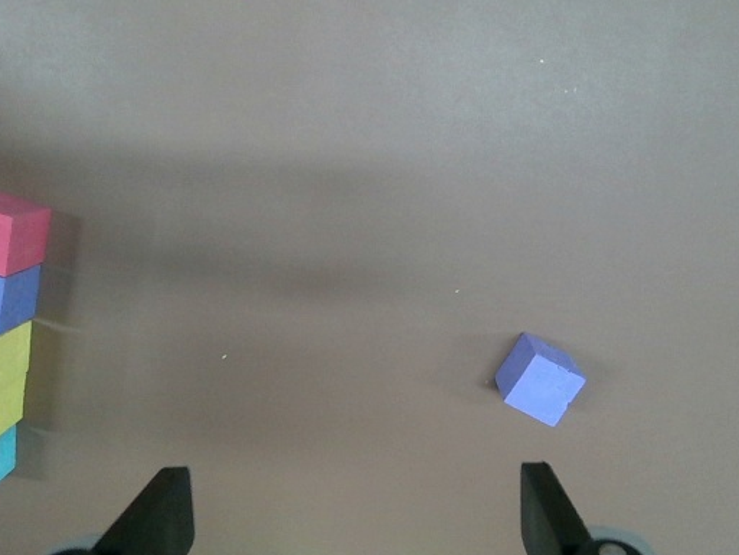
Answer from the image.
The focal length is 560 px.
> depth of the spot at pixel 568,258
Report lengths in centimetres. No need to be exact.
Looks like 55 centimeters.
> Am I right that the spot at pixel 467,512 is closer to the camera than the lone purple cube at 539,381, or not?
No.
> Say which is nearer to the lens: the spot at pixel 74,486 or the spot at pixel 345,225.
That would be the spot at pixel 345,225.
